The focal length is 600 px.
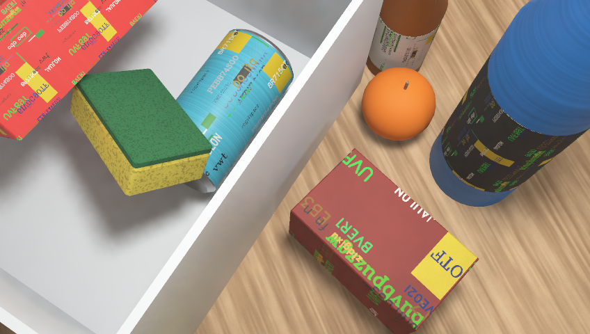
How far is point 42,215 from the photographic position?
0.479 meters

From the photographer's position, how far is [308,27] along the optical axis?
0.494m

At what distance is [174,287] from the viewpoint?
32.1cm

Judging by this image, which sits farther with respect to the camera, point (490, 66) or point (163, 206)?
point (163, 206)

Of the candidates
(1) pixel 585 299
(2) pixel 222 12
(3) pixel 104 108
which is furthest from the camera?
(2) pixel 222 12

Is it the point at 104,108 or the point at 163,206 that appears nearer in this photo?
the point at 104,108

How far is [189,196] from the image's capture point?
48.8 cm

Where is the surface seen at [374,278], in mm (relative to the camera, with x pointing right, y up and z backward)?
(54, -76, -407)

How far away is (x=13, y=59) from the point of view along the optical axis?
0.364 metres

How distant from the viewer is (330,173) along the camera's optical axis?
43.2 cm

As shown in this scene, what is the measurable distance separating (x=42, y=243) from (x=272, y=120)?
249mm

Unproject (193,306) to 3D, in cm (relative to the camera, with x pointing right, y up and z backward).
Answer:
(-6.7, -9.2, -39.4)

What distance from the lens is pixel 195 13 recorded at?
54.8cm

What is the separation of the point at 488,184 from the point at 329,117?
0.437 ft

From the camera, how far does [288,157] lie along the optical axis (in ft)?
1.361

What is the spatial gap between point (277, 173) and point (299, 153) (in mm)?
42

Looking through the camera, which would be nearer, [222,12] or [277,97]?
[277,97]

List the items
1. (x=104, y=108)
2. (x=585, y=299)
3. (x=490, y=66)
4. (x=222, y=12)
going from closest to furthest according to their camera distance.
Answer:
(x=490, y=66)
(x=104, y=108)
(x=585, y=299)
(x=222, y=12)

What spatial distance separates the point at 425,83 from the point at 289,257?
0.176 m

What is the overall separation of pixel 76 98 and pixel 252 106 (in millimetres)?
126

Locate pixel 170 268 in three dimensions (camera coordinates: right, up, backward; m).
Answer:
(-0.063, -0.051, -0.301)

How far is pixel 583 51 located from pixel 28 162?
16.42 inches

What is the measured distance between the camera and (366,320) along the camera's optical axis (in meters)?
0.461
